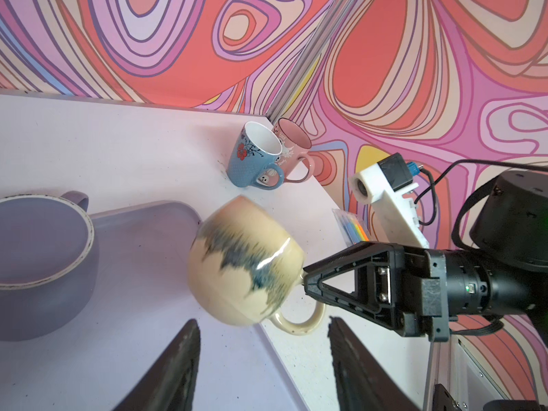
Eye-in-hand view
Q: Is the statement 'the grey-lilac mug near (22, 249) is to the right of the gripper, as the camera sees it' false or true?
a. true b. false
A: b. false
Q: If you cut the photo in half but wanted to keep the part of the lavender tray near (76, 369), which half would you keep, right or left?
a. left b. right
A: a. left
